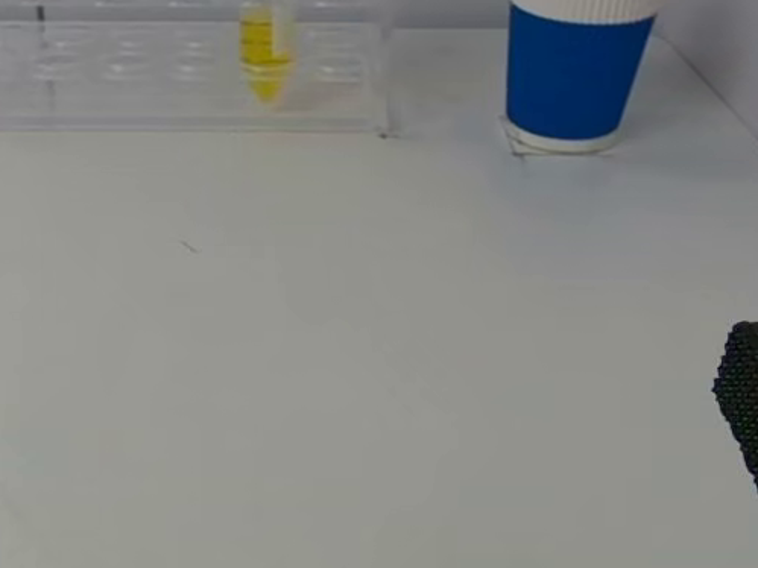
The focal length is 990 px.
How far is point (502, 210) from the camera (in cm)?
45.7
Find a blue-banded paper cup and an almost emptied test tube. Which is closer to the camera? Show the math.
Blue-banded paper cup: pixel (584, 14), depth ≈ 45.1 cm
Almost emptied test tube: pixel (280, 55), depth ≈ 50.2 cm
Compare the depths: 45.1 < 50.2
Answer: blue-banded paper cup
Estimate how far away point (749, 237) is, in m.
0.437
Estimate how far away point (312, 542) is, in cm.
29.4
